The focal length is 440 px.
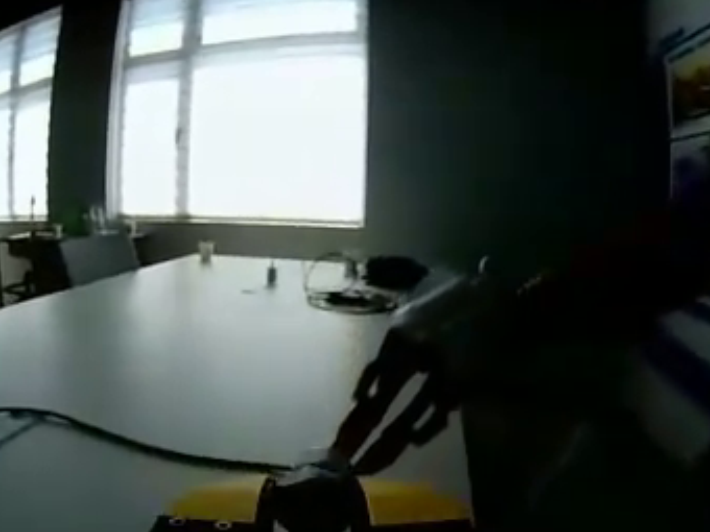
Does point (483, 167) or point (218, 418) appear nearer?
point (218, 418)

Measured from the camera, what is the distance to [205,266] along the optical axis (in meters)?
1.85

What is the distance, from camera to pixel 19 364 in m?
0.64

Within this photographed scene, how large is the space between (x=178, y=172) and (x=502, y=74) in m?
2.10

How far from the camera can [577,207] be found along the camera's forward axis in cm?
220.1

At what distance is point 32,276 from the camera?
267.9 centimetres

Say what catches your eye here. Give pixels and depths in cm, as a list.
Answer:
- gland (318, 499): 10.6 cm

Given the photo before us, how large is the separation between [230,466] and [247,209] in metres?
2.36

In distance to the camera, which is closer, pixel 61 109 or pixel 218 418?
pixel 218 418

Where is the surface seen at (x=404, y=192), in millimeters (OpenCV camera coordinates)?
(274, -403, 2416)

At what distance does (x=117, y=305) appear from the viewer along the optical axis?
1.12 metres

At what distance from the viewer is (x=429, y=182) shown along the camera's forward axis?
237.8cm

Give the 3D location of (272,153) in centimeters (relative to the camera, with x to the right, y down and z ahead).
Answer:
(-49.1, -68.9, 259.5)

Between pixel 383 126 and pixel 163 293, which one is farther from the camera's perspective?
pixel 383 126

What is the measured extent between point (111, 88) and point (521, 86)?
274.3 centimetres

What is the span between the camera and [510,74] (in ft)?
7.18

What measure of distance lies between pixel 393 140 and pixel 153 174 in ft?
5.38

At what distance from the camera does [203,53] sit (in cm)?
259.6
